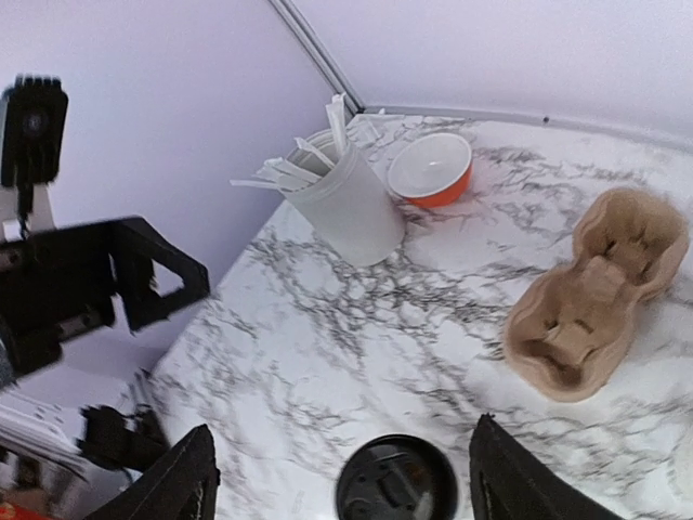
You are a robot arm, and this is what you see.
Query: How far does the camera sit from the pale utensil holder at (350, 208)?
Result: 42.4 cm
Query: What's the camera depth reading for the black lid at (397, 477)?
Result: 20.9 cm
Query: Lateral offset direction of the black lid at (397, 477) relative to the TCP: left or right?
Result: right
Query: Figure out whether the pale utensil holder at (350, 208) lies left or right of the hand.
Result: right
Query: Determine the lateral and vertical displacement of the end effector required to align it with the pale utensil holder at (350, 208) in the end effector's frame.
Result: right by 1.5 cm / down by 4.9 cm
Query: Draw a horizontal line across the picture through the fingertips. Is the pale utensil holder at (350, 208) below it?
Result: no
